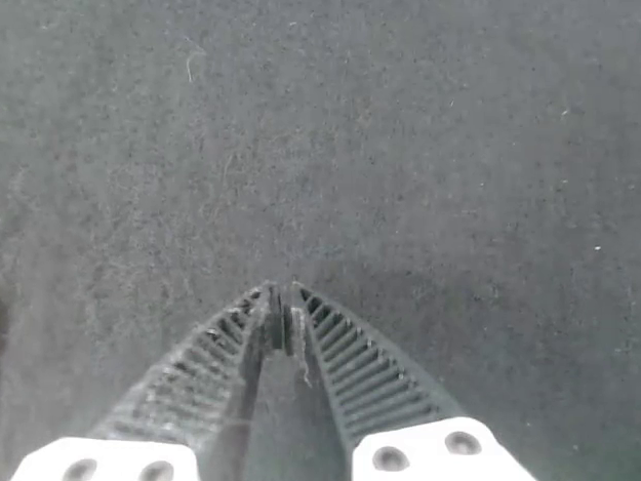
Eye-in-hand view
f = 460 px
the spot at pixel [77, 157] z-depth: 15 cm
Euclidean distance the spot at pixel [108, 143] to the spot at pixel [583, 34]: 17 cm
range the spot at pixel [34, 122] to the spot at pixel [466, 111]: 14 cm
